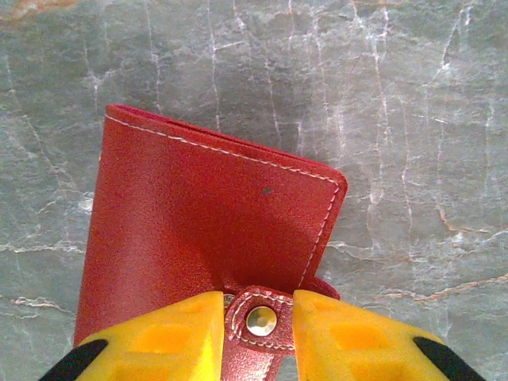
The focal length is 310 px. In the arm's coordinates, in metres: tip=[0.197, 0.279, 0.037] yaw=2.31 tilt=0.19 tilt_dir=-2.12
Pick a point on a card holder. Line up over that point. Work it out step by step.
Card holder: pixel (206, 214)
Where the gripper would land: (258, 299)
Offset right in the image ≈ -0.015 m
Offset up in the image ≈ 0.026 m
Image right, in the arm's axes = (cos(yaw), sin(yaw)) = (cos(2.31), sin(2.31)) = (-0.674, 0.739)
Image up, in the arm's axes = (-sin(yaw), cos(yaw)) = (-0.739, -0.674)
Move = offset right * image right + offset up * image up = -0.015 * (-0.674, 0.739) + 0.026 * (-0.739, -0.674) = (-0.009, -0.029) m
Target = tip + move = (0.197, 0.279) + (-0.009, -0.029) = (0.188, 0.250) m
Length of the move = sqrt((-0.009)^2 + (-0.029)^2) = 0.030 m
Lined up before the move (within 0.02 m)? 0.030 >= 0.02, so no
